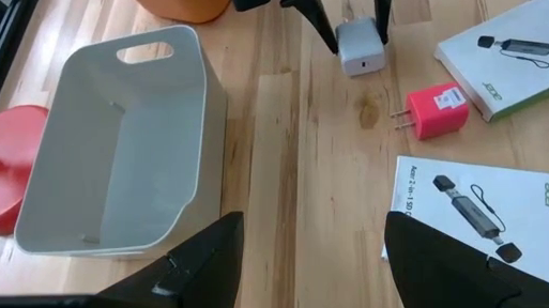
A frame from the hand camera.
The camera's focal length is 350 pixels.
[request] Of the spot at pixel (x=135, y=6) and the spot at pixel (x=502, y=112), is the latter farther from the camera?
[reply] no
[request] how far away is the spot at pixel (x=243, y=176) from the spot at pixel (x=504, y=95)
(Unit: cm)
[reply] approximately 23.4cm
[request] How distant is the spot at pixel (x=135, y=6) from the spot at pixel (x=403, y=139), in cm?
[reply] approximately 40.0cm
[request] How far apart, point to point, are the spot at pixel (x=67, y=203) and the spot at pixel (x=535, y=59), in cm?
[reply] approximately 42.4cm
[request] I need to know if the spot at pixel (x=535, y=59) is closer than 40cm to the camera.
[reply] yes
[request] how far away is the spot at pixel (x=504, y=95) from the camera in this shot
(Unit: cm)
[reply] approximately 27.6cm
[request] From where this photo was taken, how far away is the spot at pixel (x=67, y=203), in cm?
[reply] approximately 31.2cm
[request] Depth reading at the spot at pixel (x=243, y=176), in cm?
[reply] approximately 32.8cm
